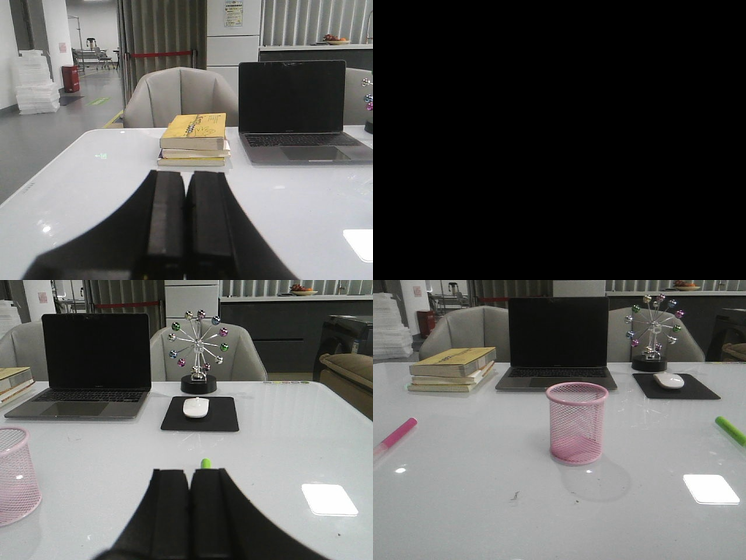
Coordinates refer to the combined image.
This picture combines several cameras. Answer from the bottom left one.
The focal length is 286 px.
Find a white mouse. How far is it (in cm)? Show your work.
Position in the image: (196, 407)
Edge pixels: (183, 407), (208, 407)
Size in pixels = 208 − 183 = 25 px
True size ≈ 5.7 cm
Depth = focal length × true size / size in pixels = 286 × 5.7 / 25 = 65.2 cm
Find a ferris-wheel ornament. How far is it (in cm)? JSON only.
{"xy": [197, 350], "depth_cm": 79.2}
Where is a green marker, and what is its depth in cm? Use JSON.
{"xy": [204, 463], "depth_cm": 45.2}
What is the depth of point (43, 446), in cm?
53.9
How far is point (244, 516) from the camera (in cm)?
8.4
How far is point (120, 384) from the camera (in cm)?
83.6
